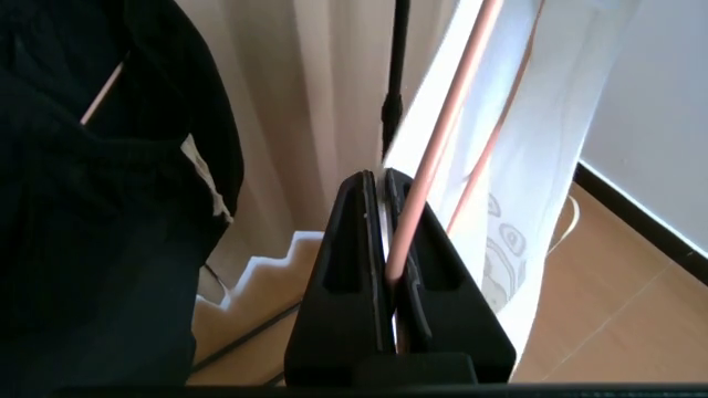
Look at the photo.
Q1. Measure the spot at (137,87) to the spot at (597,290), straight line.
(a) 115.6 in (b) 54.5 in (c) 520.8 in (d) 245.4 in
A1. (b)

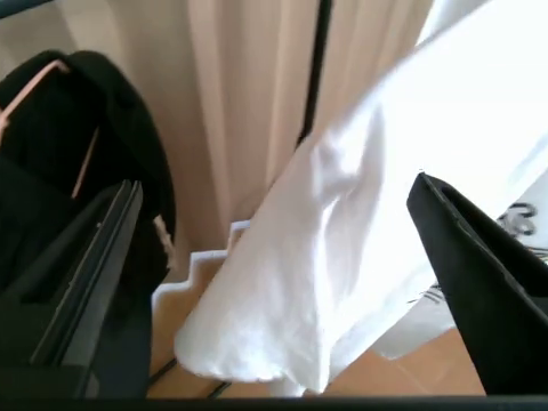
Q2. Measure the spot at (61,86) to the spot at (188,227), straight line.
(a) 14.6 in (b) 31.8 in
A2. (b)

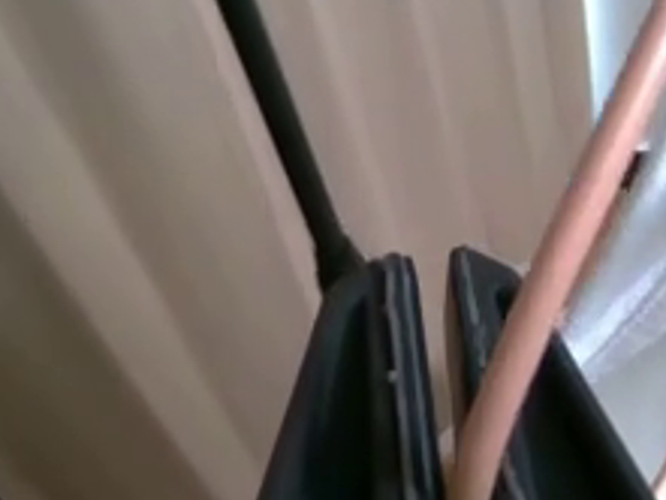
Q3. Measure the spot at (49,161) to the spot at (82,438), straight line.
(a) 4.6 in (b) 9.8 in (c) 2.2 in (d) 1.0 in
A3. (b)

